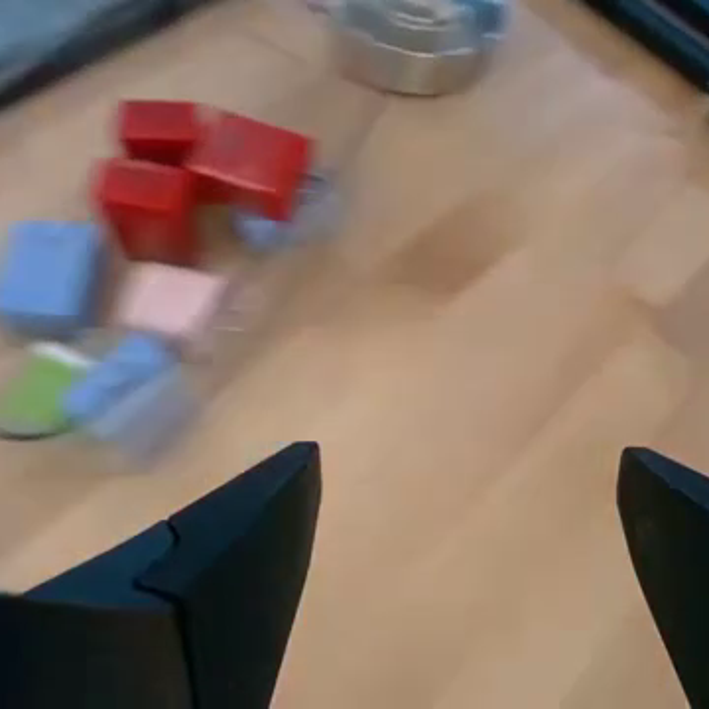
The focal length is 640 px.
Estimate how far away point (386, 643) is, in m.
0.309
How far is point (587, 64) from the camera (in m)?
0.490
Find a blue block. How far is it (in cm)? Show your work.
Location: (50, 268)
Edge pixels: (35, 337), (54, 223)
Size in the image = √((54 - 35)² + (337 - 223)²) = 116 px
True size ≈ 6.2 cm
Distance from the camera = focal length × true size / size in the image = 640 × 6.2 / 116 = 34.2 cm
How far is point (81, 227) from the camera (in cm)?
34.2
